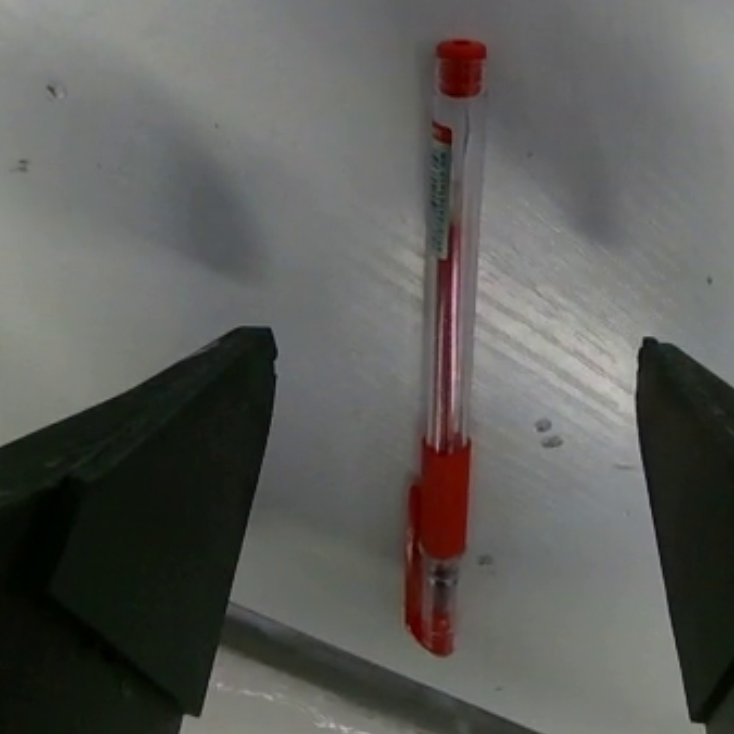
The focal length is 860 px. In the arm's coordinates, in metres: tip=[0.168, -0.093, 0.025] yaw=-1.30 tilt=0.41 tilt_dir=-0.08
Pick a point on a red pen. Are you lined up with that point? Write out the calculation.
Red pen: at (437, 500)
Where the gripper would land: (439, 297)
Error right in the picture ≈ -0.002 m
Error up in the picture ≈ -0.049 m
Picture right, in the arm's axes = (cos(yaw), sin(yaw)) = (cos(-1.30), sin(-1.30)) = (0.267, -0.964)
Picture up, in the arm's axes = (-sin(yaw), cos(yaw)) = (0.964, 0.267)
Move = error right × picture right + error up × picture up = -0.002 × (0.267, -0.964) + (-0.049) × (0.964, 0.267) = (-0.048, -0.011) m
Target = tip + move = (0.168, -0.093) + (-0.048, -0.011) = (0.120, -0.104) m
Length of the move = √((-0.048)² + (-0.011)²) = 0.049 m
Lined up (within 0.02 m)? 0.049 ≥ 0.02, so no
